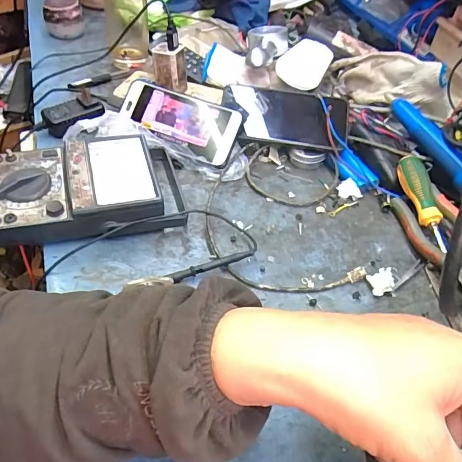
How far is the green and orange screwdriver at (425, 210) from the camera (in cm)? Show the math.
Edge pixels: (403, 157), (445, 253)
Real span across the line of sight ≈ 11.7 cm
Span in pixels = √((445 - 403)² + (253 - 157)²) = 105 px
Focal length ≈ 420 px
Depth = focal length × real span / span in pixels = 420 × 11.7 / 105 = 46.8 cm
